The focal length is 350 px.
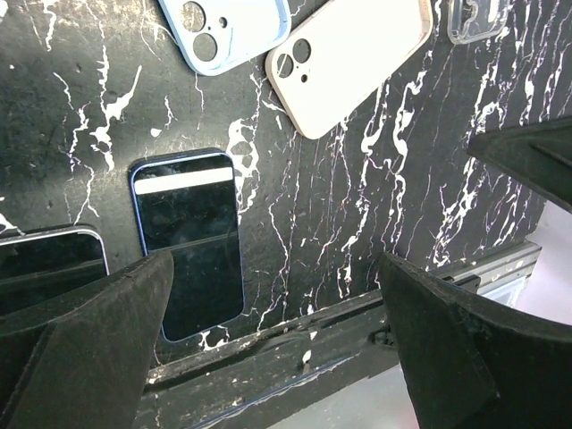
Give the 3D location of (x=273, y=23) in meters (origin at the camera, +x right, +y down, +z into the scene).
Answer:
(-0.004, -0.128, 0.230)

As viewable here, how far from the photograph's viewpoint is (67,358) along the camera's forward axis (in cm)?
7.6

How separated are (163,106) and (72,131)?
53mm

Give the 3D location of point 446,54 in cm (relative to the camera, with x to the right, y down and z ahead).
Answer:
(15.9, -15.4, 32.9)

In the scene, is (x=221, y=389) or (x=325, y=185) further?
(x=221, y=389)

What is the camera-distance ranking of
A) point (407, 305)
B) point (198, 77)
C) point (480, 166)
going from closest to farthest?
point (407, 305) < point (198, 77) < point (480, 166)

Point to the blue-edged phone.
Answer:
[189, 241]

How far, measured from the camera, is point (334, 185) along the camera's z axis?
12.55 inches

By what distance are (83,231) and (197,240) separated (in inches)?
2.95

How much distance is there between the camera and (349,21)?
261 millimetres

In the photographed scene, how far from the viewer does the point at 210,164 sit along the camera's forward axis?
0.243m

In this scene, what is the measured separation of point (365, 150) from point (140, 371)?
0.873ft

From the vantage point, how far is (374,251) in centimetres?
38.9

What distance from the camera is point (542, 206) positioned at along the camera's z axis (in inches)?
23.09

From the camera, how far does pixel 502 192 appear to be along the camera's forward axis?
1.617ft

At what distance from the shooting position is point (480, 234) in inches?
19.91

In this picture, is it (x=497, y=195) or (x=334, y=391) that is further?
(x=497, y=195)
